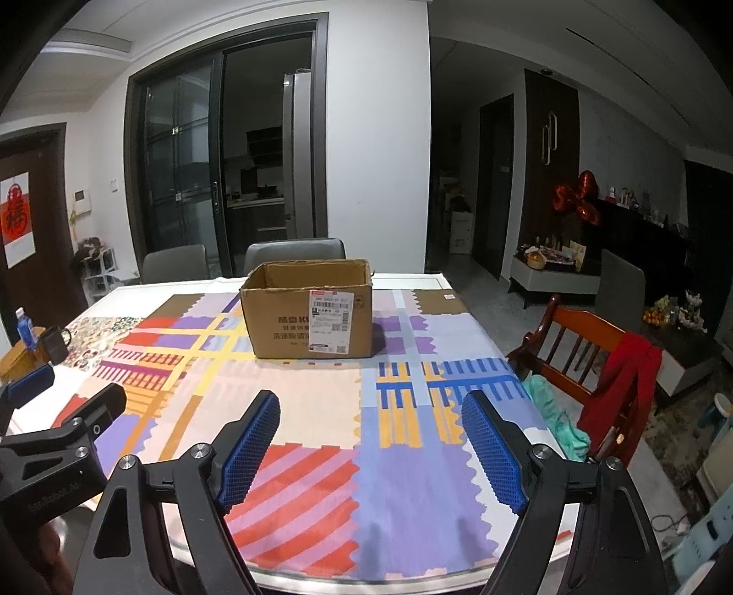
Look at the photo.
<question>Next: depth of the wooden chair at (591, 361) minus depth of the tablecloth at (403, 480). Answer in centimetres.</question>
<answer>The difference in camera distance, the wooden chair at (591, 361) minus the tablecloth at (403, 480), is 23.5 centimetres.</answer>
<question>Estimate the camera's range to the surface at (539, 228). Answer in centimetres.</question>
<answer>By my estimate, the surface at (539, 228) is 231.2 centimetres from the camera.</answer>
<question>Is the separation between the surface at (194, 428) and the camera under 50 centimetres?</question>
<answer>Yes.</answer>
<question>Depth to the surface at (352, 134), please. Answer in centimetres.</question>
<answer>From the lens, the surface at (352, 134) is about 135.3 centimetres away.</answer>
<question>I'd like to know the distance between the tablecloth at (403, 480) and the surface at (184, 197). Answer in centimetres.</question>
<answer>The segment joining the tablecloth at (403, 480) and the surface at (184, 197) has a length of 212.9 centimetres.</answer>
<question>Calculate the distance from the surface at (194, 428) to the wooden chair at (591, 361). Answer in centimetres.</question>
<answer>Going straight from the surface at (194, 428) to the wooden chair at (591, 361) covers 86.1 centimetres.</answer>
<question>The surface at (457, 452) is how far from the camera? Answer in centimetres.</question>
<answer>The range from the camera to the surface at (457, 452) is 34.7 centimetres.</answer>
